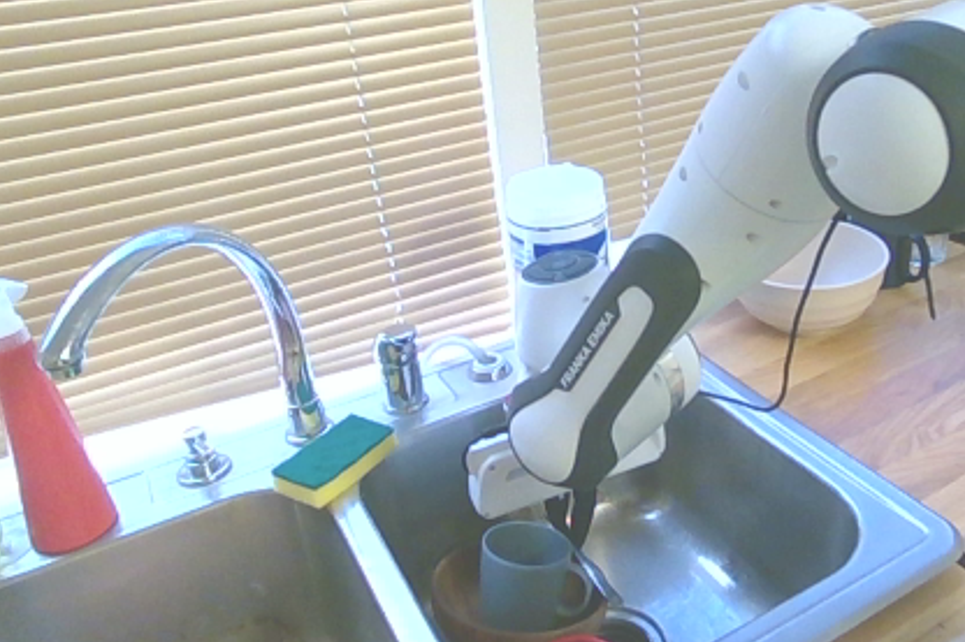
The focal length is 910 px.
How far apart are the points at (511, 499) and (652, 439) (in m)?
0.15
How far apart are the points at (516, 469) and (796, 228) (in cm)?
41.2
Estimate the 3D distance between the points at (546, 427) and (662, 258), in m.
0.18
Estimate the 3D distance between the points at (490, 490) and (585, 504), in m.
0.12
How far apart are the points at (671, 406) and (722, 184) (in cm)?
24.8
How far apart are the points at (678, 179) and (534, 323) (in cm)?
23.6
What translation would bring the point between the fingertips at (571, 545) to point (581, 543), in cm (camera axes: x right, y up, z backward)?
1.0, 0.7, 1.2
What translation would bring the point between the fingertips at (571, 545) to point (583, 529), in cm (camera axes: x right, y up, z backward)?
1.3, 2.4, 2.0
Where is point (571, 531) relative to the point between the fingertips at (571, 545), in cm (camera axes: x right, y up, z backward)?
0.1, 2.3, 2.6
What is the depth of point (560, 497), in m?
0.90
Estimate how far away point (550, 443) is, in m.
0.68
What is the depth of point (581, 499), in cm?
91.8
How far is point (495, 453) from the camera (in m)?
0.84
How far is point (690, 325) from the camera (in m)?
0.62
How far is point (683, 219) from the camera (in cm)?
59.5
